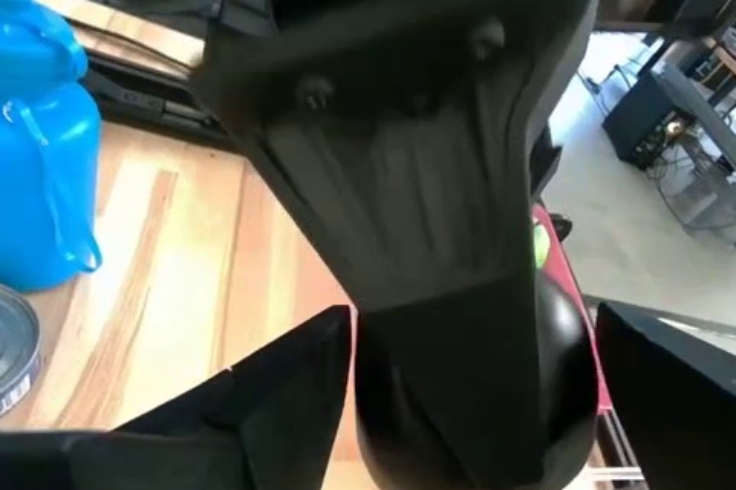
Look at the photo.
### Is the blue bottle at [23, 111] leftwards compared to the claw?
yes

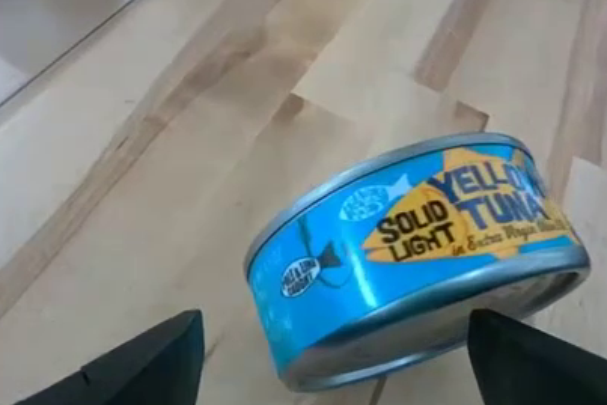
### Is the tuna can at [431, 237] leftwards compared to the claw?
no

